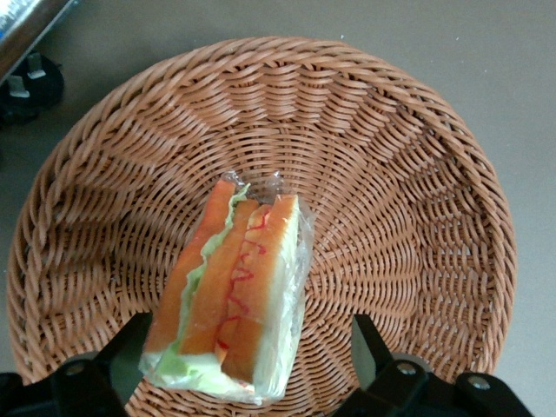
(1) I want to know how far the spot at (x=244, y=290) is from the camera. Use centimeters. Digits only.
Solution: 13.3
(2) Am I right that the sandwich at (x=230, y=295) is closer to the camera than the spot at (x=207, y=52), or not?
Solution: Yes
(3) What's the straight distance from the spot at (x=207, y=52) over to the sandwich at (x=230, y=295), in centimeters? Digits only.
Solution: 12.1
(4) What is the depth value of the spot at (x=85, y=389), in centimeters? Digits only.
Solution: 9.5
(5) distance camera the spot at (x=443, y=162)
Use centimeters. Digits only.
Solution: 20.7
